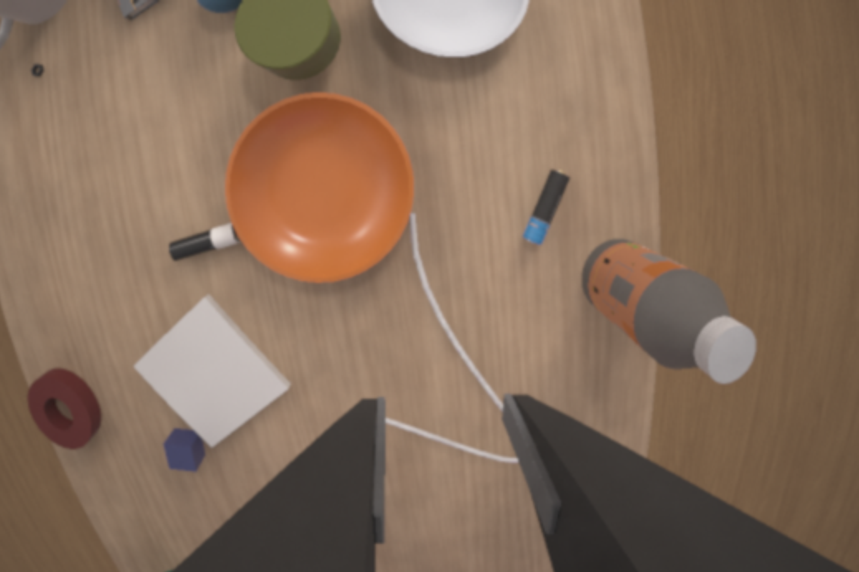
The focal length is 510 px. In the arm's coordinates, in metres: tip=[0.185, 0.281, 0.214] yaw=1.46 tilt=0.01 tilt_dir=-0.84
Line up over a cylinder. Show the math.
Cylinder: at (288, 35)
Where the gripper would land: (410, 221)
Offset right in the picture ≈ -0.069 m
Offset up in the picture ≈ 0.114 m
Picture right, in the arm's axes = (cos(yaw), sin(yaw)) = (cos(1.46), sin(1.46)) = (0.111, 0.994)
Picture up, in the arm's axes = (-sin(yaw), cos(yaw)) = (-0.994, 0.111)
Move = offset right · picture right + offset up · picture up = -0.069 · (0.111, 0.994) + 0.114 · (-0.994, 0.111) = (-0.121, -0.056) m
Target = tip + move = (0.185, 0.281) + (-0.121, -0.056) = (0.064, 0.225) m
Length of the move = √((-0.121)² + (-0.056)²) = 0.133 m
Lined up already (within 0.02 m)? 0.133 ≥ 0.02, so no
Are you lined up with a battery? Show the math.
Battery: at (547, 207)
Where the gripper would land: (410, 221)
Offset right in the picture ≈ 0.089 m
Offset up in the picture ≈ 0.012 m
Picture right, in the arm's axes = (cos(yaw), sin(yaw)) = (cos(1.46), sin(1.46)) = (0.111, 0.994)
Picture up, in the arm's axes = (-sin(yaw), cos(yaw)) = (-0.994, 0.111)
Move = offset right · picture right + offset up · picture up = 0.089 · (0.111, 0.994) + 0.012 · (-0.994, 0.111) = (-0.002, 0.090) m
Target = tip + move = (0.185, 0.281) + (-0.002, 0.090) = (0.183, 0.371) m
Length of the move = √((-0.002)² + 0.090²) = 0.090 m
Lined up (within 0.02 m)? 0.090 ≥ 0.02, so no
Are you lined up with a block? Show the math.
Block: at (184, 450)
Where the gripper would land: (410, 221)
Offset right in the picture ≈ -0.175 m
Offset up in the picture ≈ -0.168 m
Picture right, in the arm's axes = (cos(yaw), sin(yaw)) = (cos(1.46), sin(1.46)) = (0.111, 0.994)
Picture up, in the arm's axes = (-sin(yaw), cos(yaw)) = (-0.994, 0.111)
Move = offset right · picture right + offset up · picture up = -0.175 · (0.111, 0.994) + (-0.168) · (-0.994, 0.111) = (0.148, -0.193) m
Target = tip + move = (0.185, 0.281) + (0.148, -0.193) = (0.333, 0.088) m
Length of the move = √(0.148² + (-0.193)²) = 0.243 m
Lined up (within 0.02 m)? 0.243 ≥ 0.02, so no
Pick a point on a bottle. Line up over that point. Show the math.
Bottle: at (667, 309)
Where the gripper would land: (410, 221)
Offset right in the picture ≈ 0.130 m
Offset up in the picture ≈ -0.027 m
Picture right, in the arm's axes = (cos(yaw), sin(yaw)) = (cos(1.46), sin(1.46)) = (0.111, 0.994)
Picture up, in the arm's axes = (-sin(yaw), cos(yaw)) = (-0.994, 0.111)
Move = offset right · picture right + offset up · picture up = 0.130 · (0.111, 0.994) + (-0.027) · (-0.994, 0.111) = (0.041, 0.126) m
Target = tip + move = (0.185, 0.281) + (0.041, 0.126) = (0.226, 0.407) m
Length of the move = √(0.041² + 0.126²) = 0.133 m
Lined up already (within 0.02 m)? 0.133 ≥ 0.02, so no
